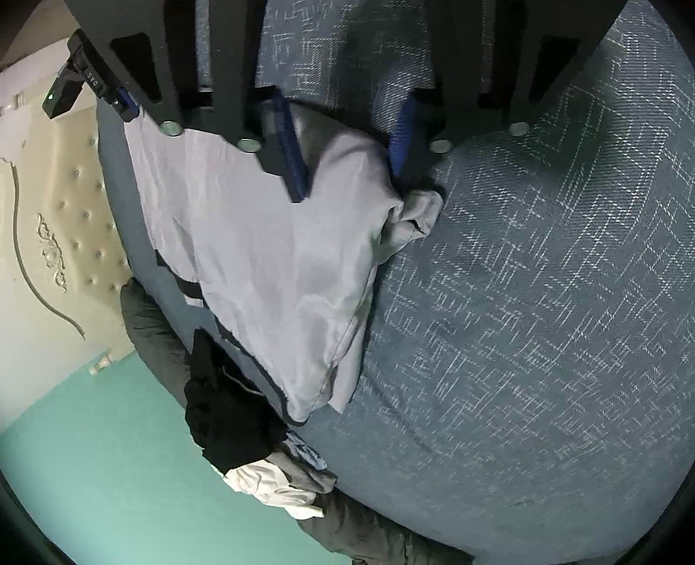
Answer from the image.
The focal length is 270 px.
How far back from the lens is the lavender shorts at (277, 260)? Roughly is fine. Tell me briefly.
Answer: Roughly 7 inches.
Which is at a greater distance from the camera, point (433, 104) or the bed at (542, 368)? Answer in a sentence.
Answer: My answer is the bed at (542, 368).
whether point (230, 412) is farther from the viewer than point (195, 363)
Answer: No.
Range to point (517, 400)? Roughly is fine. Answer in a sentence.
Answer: I'd estimate 5 inches.
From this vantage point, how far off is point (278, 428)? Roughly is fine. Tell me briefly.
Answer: 18 inches.
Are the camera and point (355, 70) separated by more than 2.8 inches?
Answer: Yes.
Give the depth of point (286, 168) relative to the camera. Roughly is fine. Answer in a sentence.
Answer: The camera is 4 inches from point (286, 168).
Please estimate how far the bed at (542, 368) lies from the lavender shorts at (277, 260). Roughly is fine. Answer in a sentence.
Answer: I'd say 7 inches.
